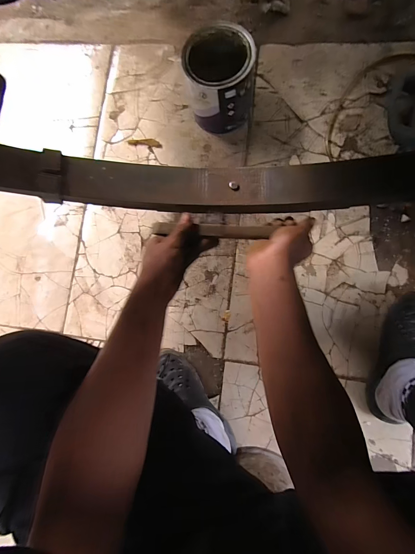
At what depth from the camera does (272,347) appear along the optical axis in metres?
0.364

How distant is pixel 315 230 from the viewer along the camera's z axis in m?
0.665

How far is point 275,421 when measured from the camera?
1.145 ft

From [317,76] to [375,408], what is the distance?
0.750 m

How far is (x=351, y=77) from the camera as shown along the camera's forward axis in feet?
2.175

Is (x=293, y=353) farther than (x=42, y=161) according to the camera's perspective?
No

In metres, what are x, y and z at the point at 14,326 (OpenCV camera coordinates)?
(-0.480, 0.123, 0.710)

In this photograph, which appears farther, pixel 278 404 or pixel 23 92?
pixel 23 92

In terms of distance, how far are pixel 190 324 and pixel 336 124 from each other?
0.583 m

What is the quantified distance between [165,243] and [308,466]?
317 mm

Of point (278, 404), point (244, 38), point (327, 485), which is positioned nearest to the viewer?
point (327, 485)

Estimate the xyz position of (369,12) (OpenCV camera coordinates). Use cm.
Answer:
(37.4, -61.2, 66.1)

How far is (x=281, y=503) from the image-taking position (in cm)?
36.9

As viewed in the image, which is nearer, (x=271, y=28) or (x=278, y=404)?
(x=278, y=404)

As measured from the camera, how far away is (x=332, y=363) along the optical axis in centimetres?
61.1

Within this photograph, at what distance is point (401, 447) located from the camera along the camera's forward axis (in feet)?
1.887

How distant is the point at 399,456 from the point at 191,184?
2.164 feet

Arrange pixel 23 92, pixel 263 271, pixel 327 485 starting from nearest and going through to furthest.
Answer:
1. pixel 327 485
2. pixel 263 271
3. pixel 23 92

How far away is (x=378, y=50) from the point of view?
657 millimetres

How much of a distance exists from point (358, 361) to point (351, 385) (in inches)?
2.05

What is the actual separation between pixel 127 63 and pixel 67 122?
219 mm

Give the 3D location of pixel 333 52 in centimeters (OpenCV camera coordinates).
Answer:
(29.8, -52.9, 67.5)

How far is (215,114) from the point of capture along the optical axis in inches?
24.85
